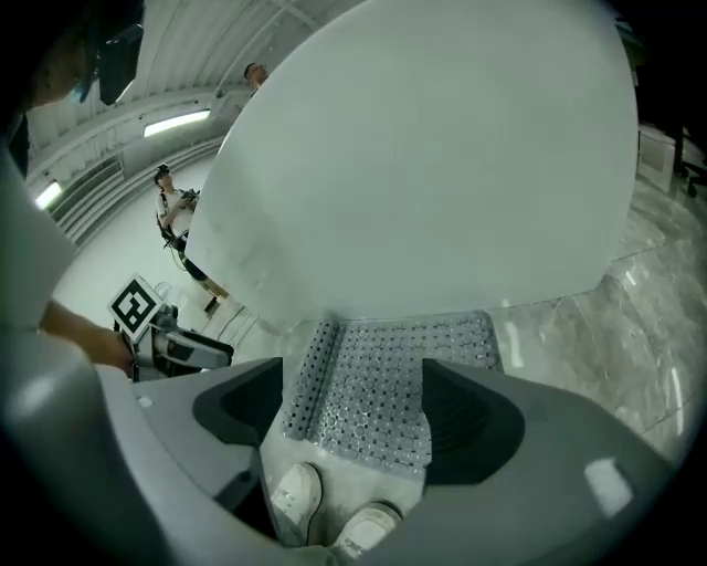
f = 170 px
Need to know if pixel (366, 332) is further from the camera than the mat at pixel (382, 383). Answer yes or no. yes
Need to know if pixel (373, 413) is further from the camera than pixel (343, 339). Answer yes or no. no
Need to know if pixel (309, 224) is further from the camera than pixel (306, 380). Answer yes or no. no
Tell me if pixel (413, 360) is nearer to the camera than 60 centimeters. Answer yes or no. yes
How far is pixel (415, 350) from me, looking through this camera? approximately 36.2 centimeters
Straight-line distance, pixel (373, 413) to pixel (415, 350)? approximately 17.2 centimeters
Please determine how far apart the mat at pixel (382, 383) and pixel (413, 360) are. approximately 8.9 centimeters
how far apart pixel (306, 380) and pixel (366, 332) approximately 21.9 centimeters
